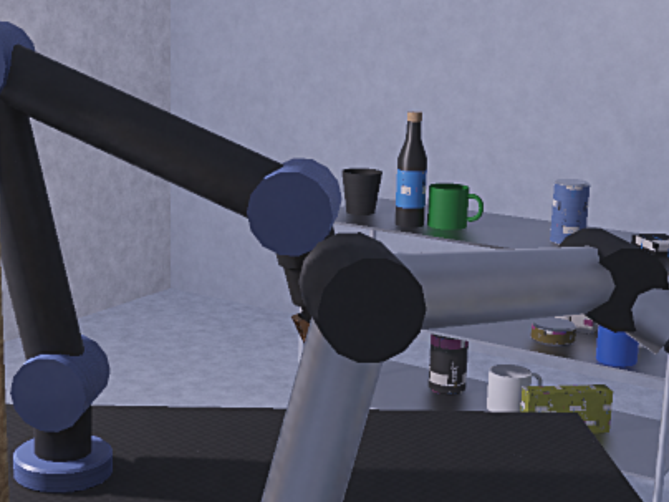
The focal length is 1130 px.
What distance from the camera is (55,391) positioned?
4.984 feet

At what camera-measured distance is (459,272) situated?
82.6cm

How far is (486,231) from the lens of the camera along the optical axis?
7.571 ft

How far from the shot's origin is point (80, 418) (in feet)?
5.128

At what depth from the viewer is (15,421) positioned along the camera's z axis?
1.789 meters

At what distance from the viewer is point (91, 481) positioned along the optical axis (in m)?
1.560

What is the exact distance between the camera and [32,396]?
5.002ft
